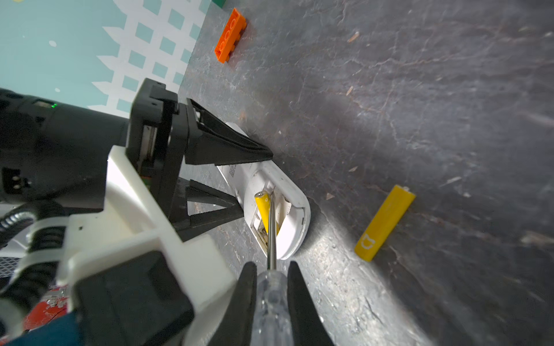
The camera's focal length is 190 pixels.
Prompt: From where this photo was taken, how far away is pixel 482,42? No need to be exact.
Response: about 4 in

Prompt: From where this photo was taken, how far away is pixel 326,183? No need to be exact.
Response: about 6 in

Prompt: From where this photo was taken, how far away is pixel 187,28? No need to be exact.
Response: about 19 in

Prompt: From where this photo was taken, how far away is pixel 456,155? No need to be exact.
Response: about 4 in

Prompt: From where this photo was taken, how far away is pixel 326,43? No need to be exact.
Response: about 6 in

Prompt: From where this photo was taken, how far away is pixel 123,253? No need to be exact.
Response: about 3 in

Prompt: Is pixel 459,222 nearer than 8 in to the camera or not? Return a boolean.
Response: true

Prompt: Please compute the straight-line distance between pixel 459,222 and pixel 482,42. No need to be exact.
Response: about 3 in

